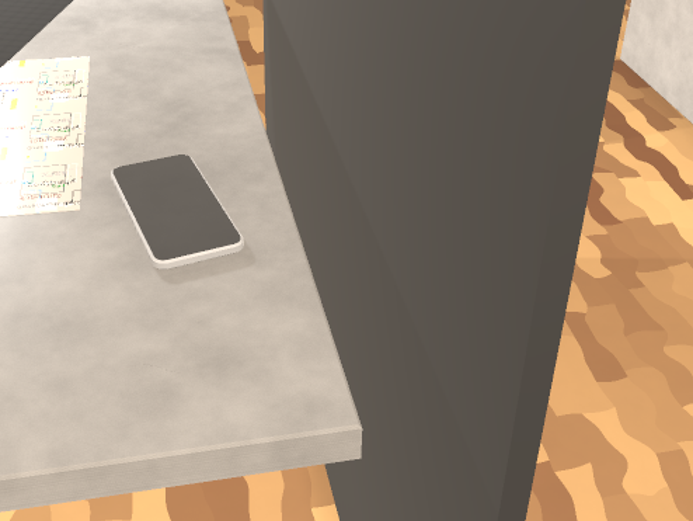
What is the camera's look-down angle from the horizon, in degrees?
~36 deg.
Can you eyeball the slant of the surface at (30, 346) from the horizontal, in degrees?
~0 deg.
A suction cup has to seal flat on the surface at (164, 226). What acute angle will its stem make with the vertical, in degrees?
~0 deg.
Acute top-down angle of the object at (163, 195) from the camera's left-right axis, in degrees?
~65 deg.
